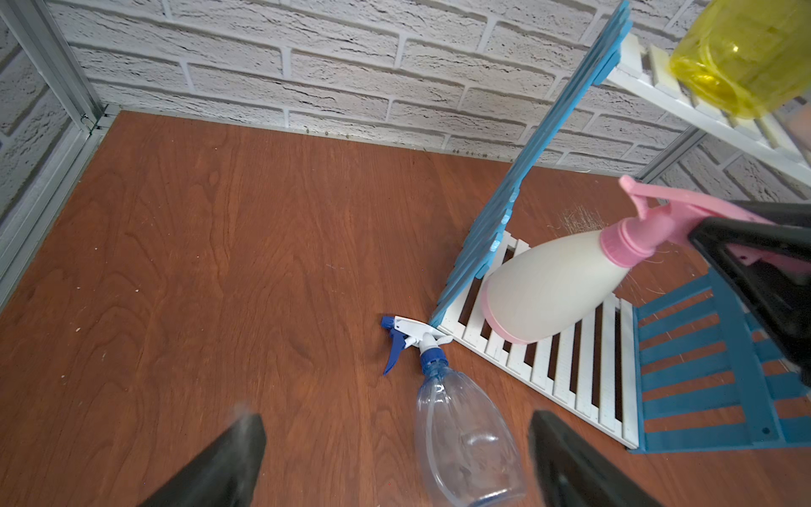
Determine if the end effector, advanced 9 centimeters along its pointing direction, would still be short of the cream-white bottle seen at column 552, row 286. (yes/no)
yes
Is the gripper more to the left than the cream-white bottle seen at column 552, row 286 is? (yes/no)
yes
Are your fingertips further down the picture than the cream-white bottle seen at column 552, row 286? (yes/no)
yes
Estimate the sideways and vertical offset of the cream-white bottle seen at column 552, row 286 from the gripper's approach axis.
right: 14.8 centimeters, down: 5.6 centimeters
